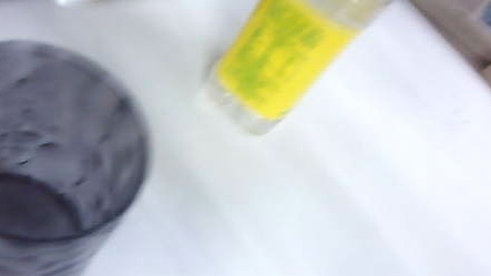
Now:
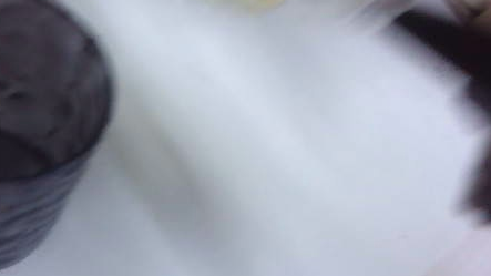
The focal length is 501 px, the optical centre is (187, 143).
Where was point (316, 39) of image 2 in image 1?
[330, 87]
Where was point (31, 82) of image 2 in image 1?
[62, 133]
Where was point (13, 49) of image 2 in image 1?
[48, 103]
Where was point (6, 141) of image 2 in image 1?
[32, 188]
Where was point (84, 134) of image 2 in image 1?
[115, 187]
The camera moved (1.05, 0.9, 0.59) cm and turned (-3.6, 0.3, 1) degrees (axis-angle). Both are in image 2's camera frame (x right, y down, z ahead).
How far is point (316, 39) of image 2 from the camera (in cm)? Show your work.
Match in image 1: (330, 87)
Lens distortion: small
Corrected for the turn = (330, 87) rotated by (3.6, -0.3, -1) degrees = (327, 52)
Shift in y = 52 - 39 = 13 px
Pixels from centre = 52 - 143 = -91 px
Depth = (focal length * move down - pixels from centre * move ahead) / shift = (501 * 0.9 - (-91) * 0.59) / 13 = (450.9 - (-53.69)) / 13 = 504.59 / 13 = 38.8 cm
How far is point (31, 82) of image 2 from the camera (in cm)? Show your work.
Match in image 1: (62, 133)
Lens distortion: small
Corrected for the turn = (62, 133) rotated by (3.6, -0.3, -1) degrees = (58, 104)
Shift in x = 58 - 31 = 27 px
Pixels from centre = 58 - 187 = -129 px
Depth = (focal length * move right - pixels from centre * move ahead) / shift = (501 * 1.05 - (-129) * 0.59) / 27 = (526.05 - (-76.11)) / 27 = 602.16 / 27 = 22.3 cm
